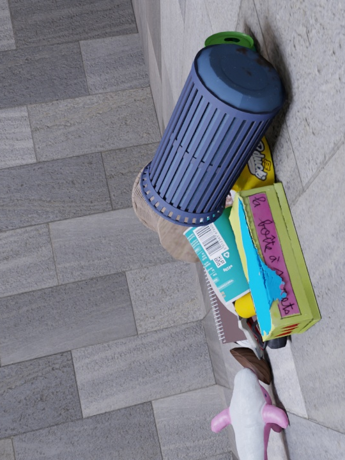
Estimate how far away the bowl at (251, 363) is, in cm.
133.6
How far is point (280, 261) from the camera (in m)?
0.869
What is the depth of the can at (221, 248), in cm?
102.0
